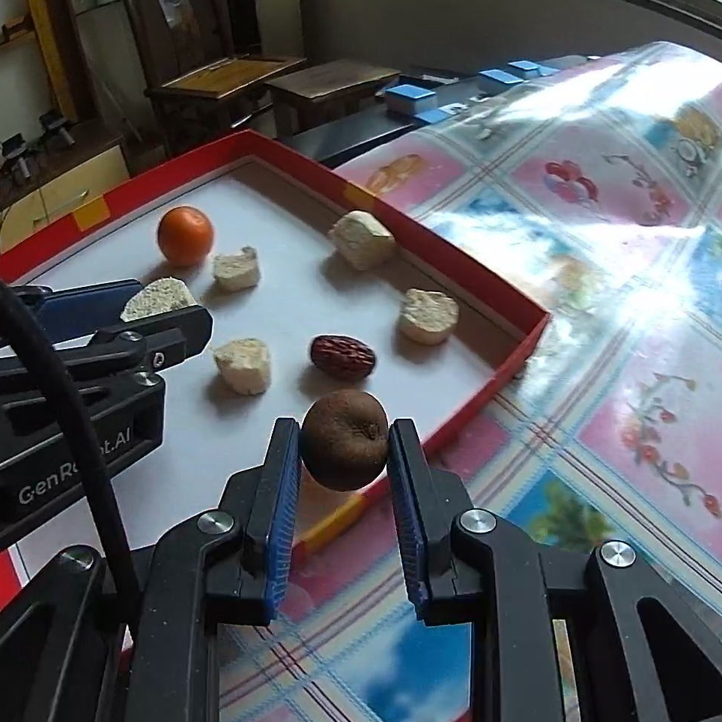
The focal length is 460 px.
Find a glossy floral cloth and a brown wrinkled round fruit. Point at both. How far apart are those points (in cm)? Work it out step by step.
Glossy floral cloth: pixel (669, 347), depth ≈ 21.7 cm
Brown wrinkled round fruit: pixel (342, 449), depth ≈ 10.8 cm
Gap across the image ≈ 19.2 cm
Depth gap = 21.7 − 10.8 = 10.9 cm
Straight-line distance = √(gap across the image² + depth gap²) = √(19.2² + 10.9²) = 22.1 cm
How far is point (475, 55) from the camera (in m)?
1.32
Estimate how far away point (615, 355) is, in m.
0.22
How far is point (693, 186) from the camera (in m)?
0.31
